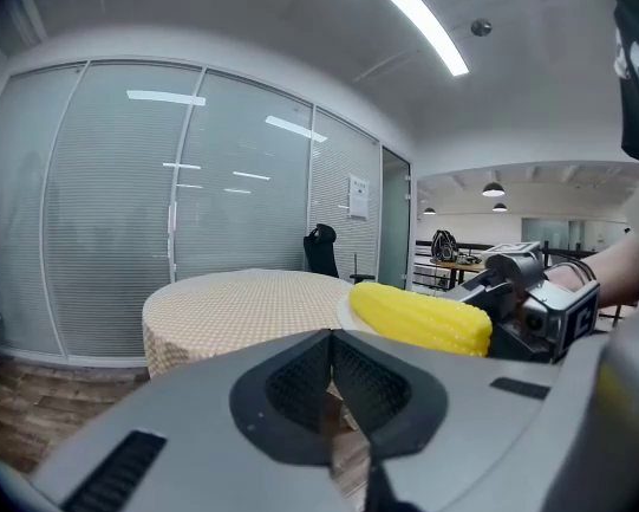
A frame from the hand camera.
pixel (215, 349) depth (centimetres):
36
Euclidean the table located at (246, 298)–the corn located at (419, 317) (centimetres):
71
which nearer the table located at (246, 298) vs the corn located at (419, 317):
corn
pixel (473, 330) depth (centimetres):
9
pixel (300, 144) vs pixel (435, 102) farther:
pixel (435, 102)
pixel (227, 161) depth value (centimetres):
113
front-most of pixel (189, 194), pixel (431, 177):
pixel (189, 194)
